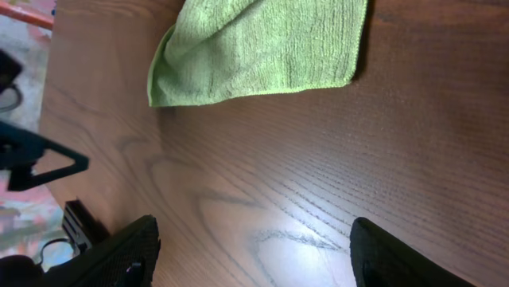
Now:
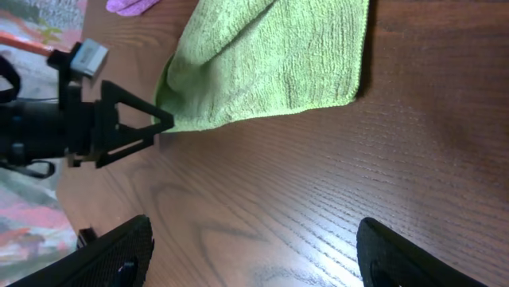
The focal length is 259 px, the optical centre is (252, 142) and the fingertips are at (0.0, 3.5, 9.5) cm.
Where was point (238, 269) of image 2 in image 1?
[235, 232]
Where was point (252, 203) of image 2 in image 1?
[249, 174]
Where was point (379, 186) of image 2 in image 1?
[367, 158]
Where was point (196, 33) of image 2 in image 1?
[198, 8]
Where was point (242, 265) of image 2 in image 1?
[239, 229]
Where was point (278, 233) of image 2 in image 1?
[274, 201]
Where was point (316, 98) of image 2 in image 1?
[315, 79]
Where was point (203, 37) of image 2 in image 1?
[206, 14]
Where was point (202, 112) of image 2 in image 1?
[201, 88]
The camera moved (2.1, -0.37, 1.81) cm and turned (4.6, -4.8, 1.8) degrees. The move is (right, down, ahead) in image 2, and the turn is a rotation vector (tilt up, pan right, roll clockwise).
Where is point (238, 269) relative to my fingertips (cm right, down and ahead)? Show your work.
Same point in image 1: (235, 232)
Lens distortion: small
Without the rotation = (235, 232) rotated by (-4.6, 4.8, -1.8) degrees = (260, 256)
Shift in x = 260 - 238 = 22 px
Pixels from centre = 260 - 252 = 8 px
Depth = (focal length * move right - pixels from centre * move ahead) / shift = (259 * 2.1 - 8 * 1.81) / 22 = (543.9 - 14.48) / 22 = 529.42 / 22 = 24.1 cm
Right of the camera = (x - centre x) * depth / focal length = (238 - 252) * 24.1 / 259 = -1.3 cm
Down from the camera = (y - centre y) * depth / focal length = (269 - 142) * 24.1 / 259 = 11.8 cm
Offset = (right, down, depth) - fingertips = (-1.3, 11.8, 24.1) - (0.0, 3.5, 9.5) = (-1.3, 8.3, 14.6) cm
Between the fingers? no
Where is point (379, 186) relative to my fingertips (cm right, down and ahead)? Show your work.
Same point in image 1: (367, 158)
Lens distortion: small
Without the rotation = (367, 158) rotated by (-4.6, 4.8, -1.8) degrees = (396, 176)
Shift in x = 396 - 379 = 17 px
Pixels from centre = 396 - 252 = 144 px
Depth = (focal length * move right - pixels from centre * move ahead) / shift = (259 * 2.1 - 144 * 1.81) / 17 = (543.9 - 260.64) / 17 = 283.26 / 17 = 16.7 cm
Right of the camera = (x - centre x) * depth / focal length = (379 - 252) * 16.7 / 259 = 8.2 cm
Down from the camera = (y - centre y) * depth / focal length = (186 - 142) * 16.7 / 259 = 2.8 cm
Offset = (right, down, depth) - fingertips = (8.2, 2.8, 16.7) - (0.0, 3.5, 9.5) = (8.2, -0.7, 7.2) cm
Between the fingers? no
